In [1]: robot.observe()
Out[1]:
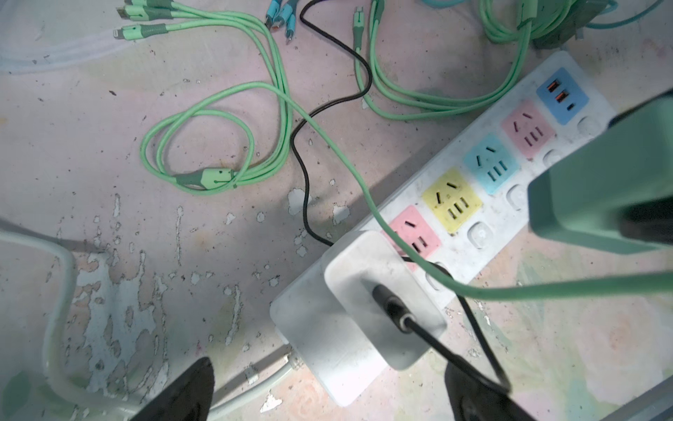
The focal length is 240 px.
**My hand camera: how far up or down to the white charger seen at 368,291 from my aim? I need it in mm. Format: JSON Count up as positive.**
{"up_mm": 22}

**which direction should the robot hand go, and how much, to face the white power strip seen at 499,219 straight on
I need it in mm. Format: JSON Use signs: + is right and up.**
{"right_mm": 126, "up_mm": 18}

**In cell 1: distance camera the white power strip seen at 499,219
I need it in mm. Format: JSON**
{"value_mm": 170}

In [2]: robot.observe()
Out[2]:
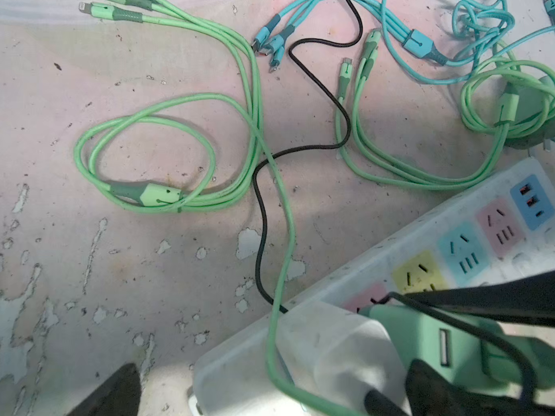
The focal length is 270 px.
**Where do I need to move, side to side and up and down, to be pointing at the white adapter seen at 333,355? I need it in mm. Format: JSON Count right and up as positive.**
{"right_mm": 22, "up_mm": 7}

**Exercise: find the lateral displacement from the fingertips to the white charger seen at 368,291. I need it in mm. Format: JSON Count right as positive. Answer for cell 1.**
{"right_mm": 18}

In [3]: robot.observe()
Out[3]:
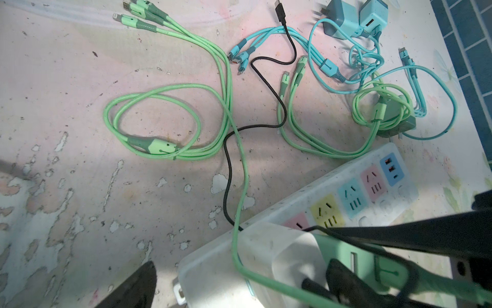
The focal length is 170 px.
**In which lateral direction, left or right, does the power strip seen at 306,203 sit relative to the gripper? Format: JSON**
{"value": "right"}

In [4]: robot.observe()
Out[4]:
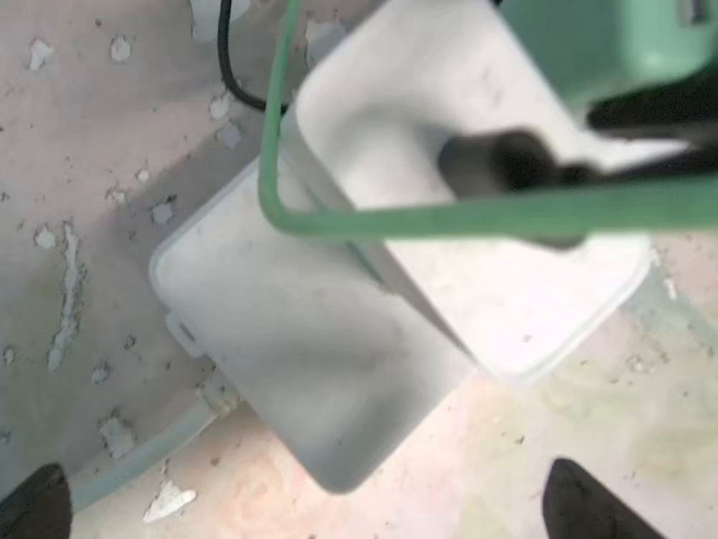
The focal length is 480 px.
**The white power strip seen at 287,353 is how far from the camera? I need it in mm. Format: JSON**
{"value_mm": 122}

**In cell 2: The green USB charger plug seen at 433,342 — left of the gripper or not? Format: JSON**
{"value": false}

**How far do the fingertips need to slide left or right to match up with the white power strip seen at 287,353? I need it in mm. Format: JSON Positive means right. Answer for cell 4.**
{"right_mm": -3}

